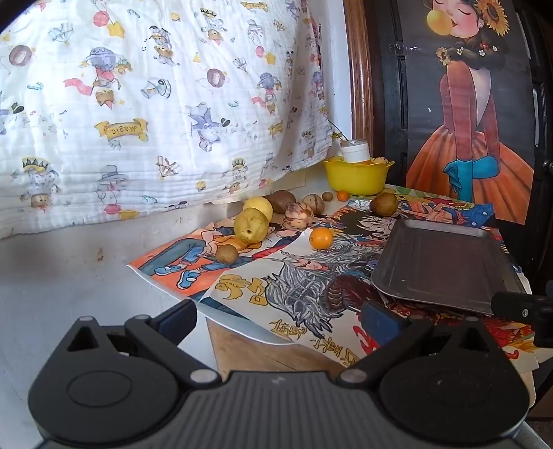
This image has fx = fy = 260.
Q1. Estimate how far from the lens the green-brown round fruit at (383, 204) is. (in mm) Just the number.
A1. 515

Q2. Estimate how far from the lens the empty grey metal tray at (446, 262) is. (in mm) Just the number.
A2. 319

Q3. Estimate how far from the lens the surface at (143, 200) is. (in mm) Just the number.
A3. 313

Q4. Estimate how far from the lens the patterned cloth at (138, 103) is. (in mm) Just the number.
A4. 260

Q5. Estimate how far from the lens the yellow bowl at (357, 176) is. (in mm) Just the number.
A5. 655

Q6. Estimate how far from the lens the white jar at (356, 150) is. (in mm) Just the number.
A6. 660

